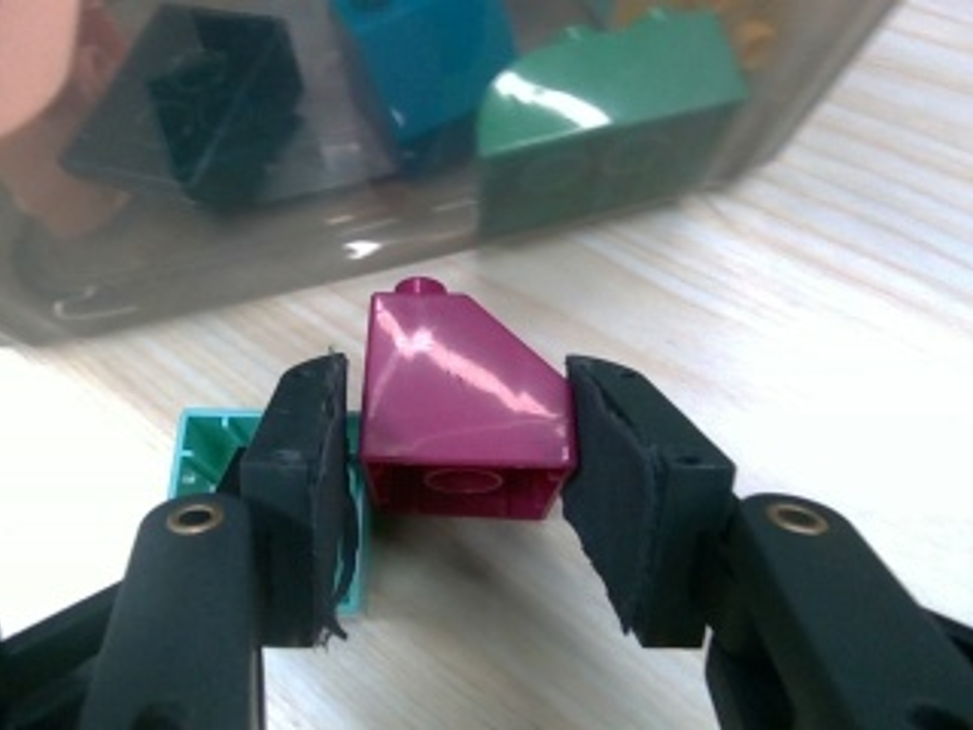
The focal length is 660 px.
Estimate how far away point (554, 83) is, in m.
0.114
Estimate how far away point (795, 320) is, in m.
0.133
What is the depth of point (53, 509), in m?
0.134
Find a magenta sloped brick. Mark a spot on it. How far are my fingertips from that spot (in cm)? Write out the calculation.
Where the fingertips would meet: pixel (452, 403), depth ≈ 11.2 cm
Magenta sloped brick: pixel (457, 412), depth ≈ 8.7 cm
Ahead = object depth - fingertip depth = 8.7 - 11.2 = -2.5 cm
Right of the fingertips ≈ -0.1 cm
Down from the fingertips ≈ 0.0 cm
Total distance = √(ahead² + right² + down²) = √((-2.5)² + (-0.1)² + 0.0²) = 2.5 cm
